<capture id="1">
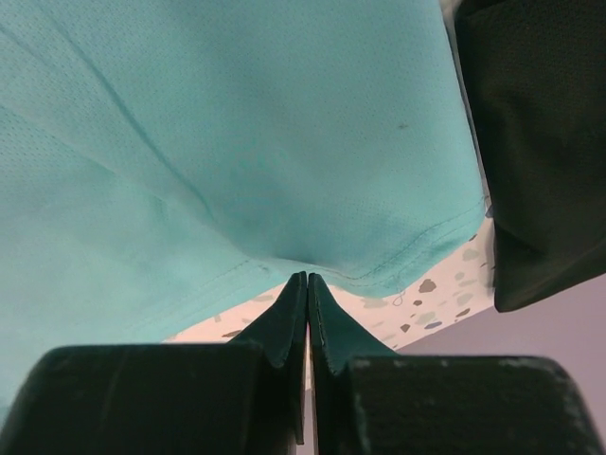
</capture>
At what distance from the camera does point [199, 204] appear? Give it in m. 0.131
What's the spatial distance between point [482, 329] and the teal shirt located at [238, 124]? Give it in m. 0.320
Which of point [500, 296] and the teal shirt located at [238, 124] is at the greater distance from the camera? point [500, 296]
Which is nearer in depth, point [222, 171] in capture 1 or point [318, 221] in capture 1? point [222, 171] in capture 1
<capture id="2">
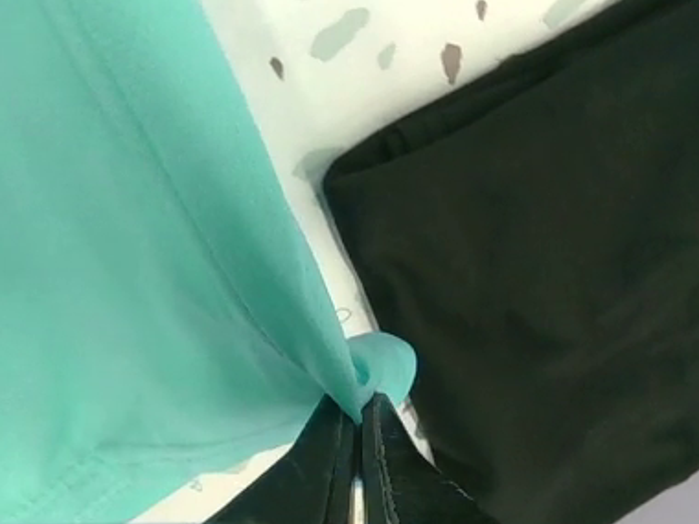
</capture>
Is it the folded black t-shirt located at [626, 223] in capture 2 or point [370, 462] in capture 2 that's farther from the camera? folded black t-shirt located at [626, 223] in capture 2
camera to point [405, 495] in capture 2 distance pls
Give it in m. 0.088
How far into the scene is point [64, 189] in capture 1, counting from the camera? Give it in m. 0.116
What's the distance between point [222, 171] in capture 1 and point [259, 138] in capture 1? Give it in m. 0.017
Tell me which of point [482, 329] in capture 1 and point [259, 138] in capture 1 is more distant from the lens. point [482, 329] in capture 1
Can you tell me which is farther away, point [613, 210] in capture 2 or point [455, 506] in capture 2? point [613, 210] in capture 2
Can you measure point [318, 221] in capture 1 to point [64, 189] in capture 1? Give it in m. 0.087
